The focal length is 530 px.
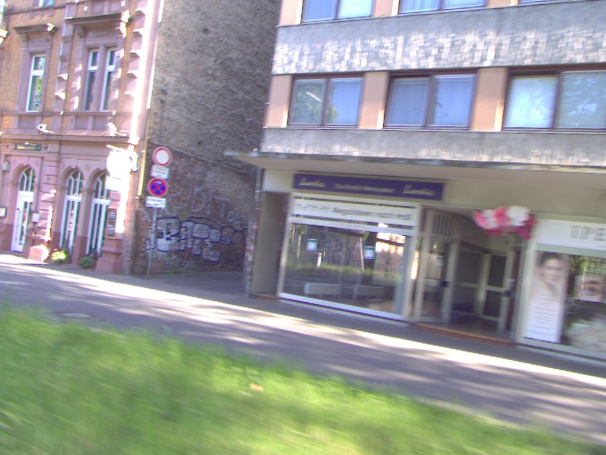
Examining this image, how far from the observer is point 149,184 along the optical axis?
17.9m

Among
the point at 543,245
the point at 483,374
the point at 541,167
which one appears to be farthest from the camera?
the point at 543,245

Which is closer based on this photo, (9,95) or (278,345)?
(278,345)

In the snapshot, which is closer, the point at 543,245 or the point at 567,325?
the point at 543,245

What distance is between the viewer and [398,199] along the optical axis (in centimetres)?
1295

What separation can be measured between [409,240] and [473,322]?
152 inches

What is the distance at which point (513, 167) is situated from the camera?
32.7 feet

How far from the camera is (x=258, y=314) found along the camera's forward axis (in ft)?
40.4

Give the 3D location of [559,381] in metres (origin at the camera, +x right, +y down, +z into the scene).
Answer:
(4.27, 2.47, 8.29)

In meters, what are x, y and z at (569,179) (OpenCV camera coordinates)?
(5.25, -0.92, 9.99)

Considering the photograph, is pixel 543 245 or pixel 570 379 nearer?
pixel 570 379

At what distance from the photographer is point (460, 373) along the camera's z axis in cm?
822

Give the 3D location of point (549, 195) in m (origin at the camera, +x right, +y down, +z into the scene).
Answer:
(5.36, -0.68, 11.07)

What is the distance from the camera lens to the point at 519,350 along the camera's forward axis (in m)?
11.0

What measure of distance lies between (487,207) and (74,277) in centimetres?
1196

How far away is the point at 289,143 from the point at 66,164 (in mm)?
9442

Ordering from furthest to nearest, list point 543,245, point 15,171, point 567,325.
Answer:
point 15,171 → point 567,325 → point 543,245

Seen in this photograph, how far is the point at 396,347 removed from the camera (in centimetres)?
997

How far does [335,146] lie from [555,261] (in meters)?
6.10

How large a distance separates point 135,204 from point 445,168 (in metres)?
10.9

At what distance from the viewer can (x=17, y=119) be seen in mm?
21498

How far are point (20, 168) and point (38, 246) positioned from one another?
344cm

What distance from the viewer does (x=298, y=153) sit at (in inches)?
572
